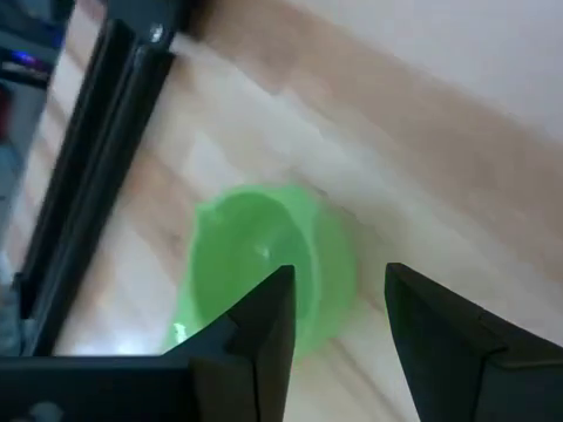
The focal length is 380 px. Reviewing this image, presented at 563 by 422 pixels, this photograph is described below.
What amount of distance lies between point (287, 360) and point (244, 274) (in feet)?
0.346

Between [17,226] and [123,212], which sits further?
[17,226]

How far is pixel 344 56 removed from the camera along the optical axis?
0.565 feet

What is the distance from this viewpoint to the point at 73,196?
0.331 metres

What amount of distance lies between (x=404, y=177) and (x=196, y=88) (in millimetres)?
155

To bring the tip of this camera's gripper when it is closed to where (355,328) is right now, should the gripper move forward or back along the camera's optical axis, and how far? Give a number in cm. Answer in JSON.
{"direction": "forward", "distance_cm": 5.1}

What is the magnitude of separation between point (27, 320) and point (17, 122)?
9.635 ft

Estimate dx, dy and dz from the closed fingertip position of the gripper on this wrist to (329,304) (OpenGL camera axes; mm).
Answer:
(3, -18, -44)

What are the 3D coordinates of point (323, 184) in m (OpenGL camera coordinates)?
(0.019, 0.012, -0.175)

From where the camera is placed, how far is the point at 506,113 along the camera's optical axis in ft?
0.414

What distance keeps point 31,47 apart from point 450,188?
173.7cm

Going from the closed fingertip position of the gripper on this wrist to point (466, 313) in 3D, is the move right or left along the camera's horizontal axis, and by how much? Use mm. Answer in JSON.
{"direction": "right", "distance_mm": 19}

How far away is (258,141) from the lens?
0.205 meters

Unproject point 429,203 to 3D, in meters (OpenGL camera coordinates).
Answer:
(0.057, 0.003, -0.142)

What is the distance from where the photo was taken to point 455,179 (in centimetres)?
13.6

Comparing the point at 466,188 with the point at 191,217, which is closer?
the point at 466,188

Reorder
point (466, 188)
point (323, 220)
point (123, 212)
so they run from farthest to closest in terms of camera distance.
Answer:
point (123, 212) > point (323, 220) > point (466, 188)

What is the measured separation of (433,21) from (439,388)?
13.5 cm

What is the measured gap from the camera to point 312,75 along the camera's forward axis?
0.602ft

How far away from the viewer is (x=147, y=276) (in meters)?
0.271

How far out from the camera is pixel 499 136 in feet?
0.418

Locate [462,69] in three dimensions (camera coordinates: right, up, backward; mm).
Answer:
(67, 52, -137)

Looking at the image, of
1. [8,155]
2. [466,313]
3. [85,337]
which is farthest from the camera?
[8,155]

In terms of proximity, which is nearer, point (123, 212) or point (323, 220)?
point (323, 220)

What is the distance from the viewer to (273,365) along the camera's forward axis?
7.1 centimetres

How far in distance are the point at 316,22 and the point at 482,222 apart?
123 mm

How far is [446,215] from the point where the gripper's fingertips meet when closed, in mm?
57
